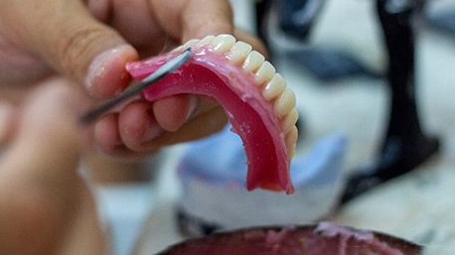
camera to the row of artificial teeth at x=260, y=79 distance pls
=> It's roughly 337 mm from the lens.
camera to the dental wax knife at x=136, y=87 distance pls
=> It's roughly 354 mm from the lens.
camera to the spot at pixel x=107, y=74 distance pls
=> It's roughly 368 mm from the lens.
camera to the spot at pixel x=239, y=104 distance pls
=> It's roughly 342 mm from the lens.
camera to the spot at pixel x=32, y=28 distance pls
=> It's roughly 426 mm from the lens.
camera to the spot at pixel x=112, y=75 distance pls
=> It's roughly 368 mm from the lens.
